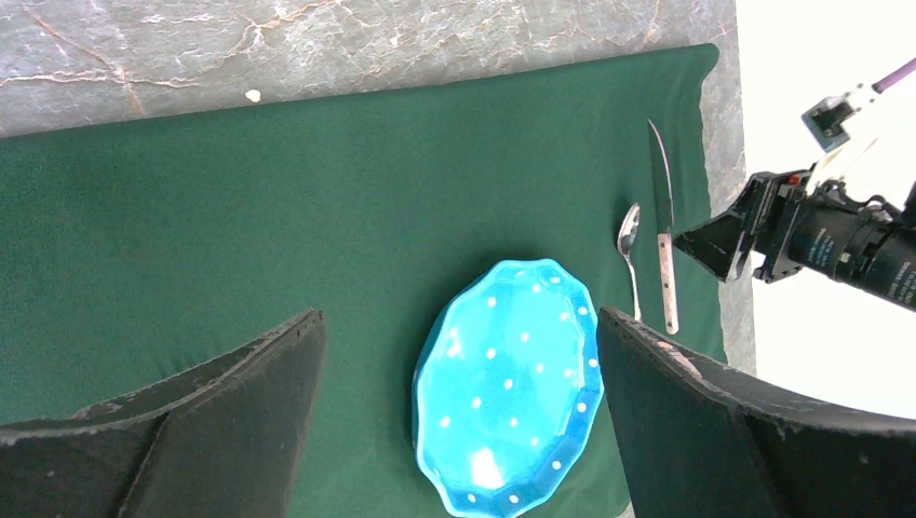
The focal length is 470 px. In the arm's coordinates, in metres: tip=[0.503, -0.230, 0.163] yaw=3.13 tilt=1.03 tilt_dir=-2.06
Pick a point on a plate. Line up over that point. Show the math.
Plate: at (507, 377)
Where the gripper would land: (306, 291)
Error right in the image ≈ 0.155 m
Error up in the image ≈ -0.075 m
Image right, in the arm's axes = (cos(yaw), sin(yaw)) = (cos(3.13), sin(3.13)) = (-1.000, 0.012)
Image up, in the arm's axes = (-sin(yaw), cos(yaw)) = (-0.012, -1.000)
Move = error right * image right + error up * image up = 0.155 * (-1.000, 0.012) + (-0.075) * (-0.012, -1.000) = (-0.154, 0.077) m
Target = tip + move = (0.503, -0.230) + (-0.154, 0.077) = (0.349, -0.153) m
Distance to move = sqrt((-0.154)^2 + 0.077^2) = 0.172 m
Already lined up (within 0.02 m)? 0.172 >= 0.02, so no
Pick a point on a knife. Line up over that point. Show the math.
Knife: at (659, 157)
Where the gripper would land: (306, 291)
Error right in the image ≈ 0.378 m
Error up in the image ≈ 0.121 m
Image right, in the arm's axes = (cos(yaw), sin(yaw)) = (cos(3.13), sin(3.13)) = (-1.000, 0.012)
Image up, in the arm's axes = (-sin(yaw), cos(yaw)) = (-0.012, -1.000)
Move = error right * image right + error up * image up = 0.378 * (-1.000, 0.012) + 0.121 * (-0.012, -1.000) = (-0.379, -0.116) m
Target = tip + move = (0.503, -0.230) + (-0.379, -0.116) = (0.124, -0.346) m
Distance to move = sqrt((-0.379)^2 + (-0.116)^2) = 0.396 m
Already lined up (within 0.02 m)? 0.396 >= 0.02, so no
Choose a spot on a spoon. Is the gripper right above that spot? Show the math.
Spoon: at (631, 220)
Where the gripper would land: (306, 291)
Error right in the image ≈ 0.316 m
Error up in the image ≈ 0.052 m
Image right, in the arm's axes = (cos(yaw), sin(yaw)) = (cos(3.13), sin(3.13)) = (-1.000, 0.012)
Image up, in the arm's axes = (-sin(yaw), cos(yaw)) = (-0.012, -1.000)
Move = error right * image right + error up * image up = 0.316 * (-1.000, 0.012) + 0.052 * (-0.012, -1.000) = (-0.317, -0.048) m
Target = tip + move = (0.503, -0.230) + (-0.317, -0.048) = (0.186, -0.278) m
Distance to move = sqrt((-0.317)^2 + (-0.048)^2) = 0.321 m
Lined up (within 0.02 m)? 0.321 >= 0.02, so no
